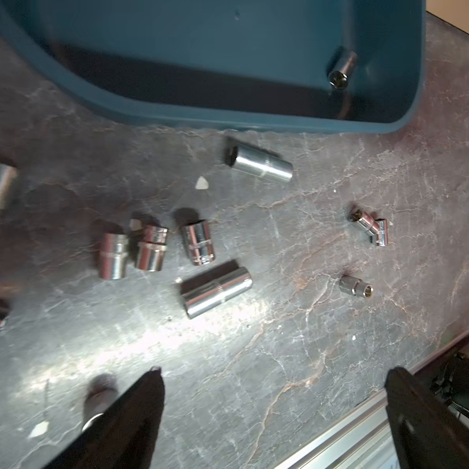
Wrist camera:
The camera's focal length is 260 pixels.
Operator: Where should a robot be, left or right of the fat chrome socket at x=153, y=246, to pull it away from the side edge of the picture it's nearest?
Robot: right
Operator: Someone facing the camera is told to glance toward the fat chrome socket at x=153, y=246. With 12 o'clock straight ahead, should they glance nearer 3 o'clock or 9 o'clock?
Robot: 3 o'clock
